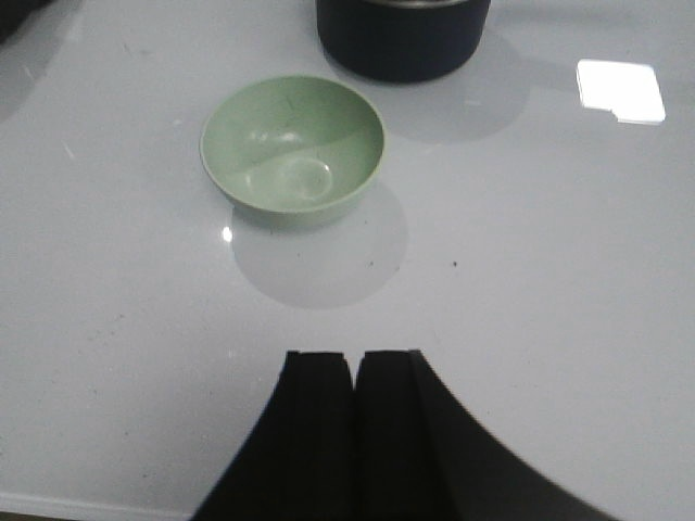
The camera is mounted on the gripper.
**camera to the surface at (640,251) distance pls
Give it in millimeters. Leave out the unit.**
411

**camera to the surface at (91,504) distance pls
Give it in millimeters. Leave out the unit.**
314

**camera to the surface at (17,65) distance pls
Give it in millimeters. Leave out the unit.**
503

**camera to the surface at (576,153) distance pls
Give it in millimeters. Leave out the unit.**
461

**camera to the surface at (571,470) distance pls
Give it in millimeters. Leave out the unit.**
327

